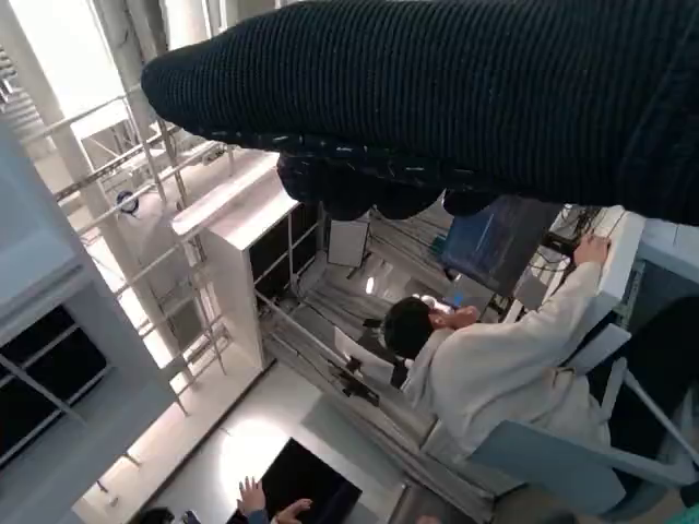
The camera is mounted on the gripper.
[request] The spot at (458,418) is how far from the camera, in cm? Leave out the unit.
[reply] 105.5
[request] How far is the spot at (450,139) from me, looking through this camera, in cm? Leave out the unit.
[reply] 6.4
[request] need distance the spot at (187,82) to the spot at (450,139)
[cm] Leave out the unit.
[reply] 4.9
